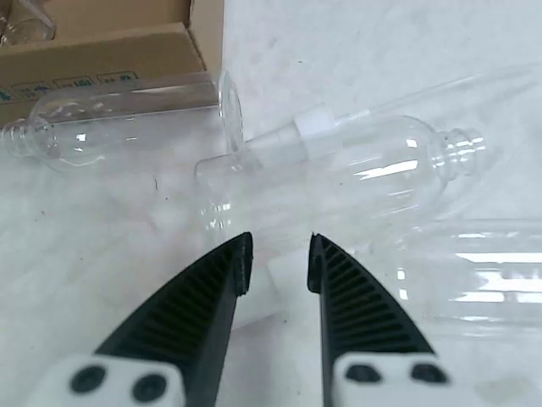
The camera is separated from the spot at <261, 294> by 0.18 meters.
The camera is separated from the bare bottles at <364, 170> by 0.20 meters.
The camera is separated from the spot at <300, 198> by 0.20 meters.
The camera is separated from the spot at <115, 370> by 0.07 meters.
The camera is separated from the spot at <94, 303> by 0.19 meters.
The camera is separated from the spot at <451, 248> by 0.18 meters.
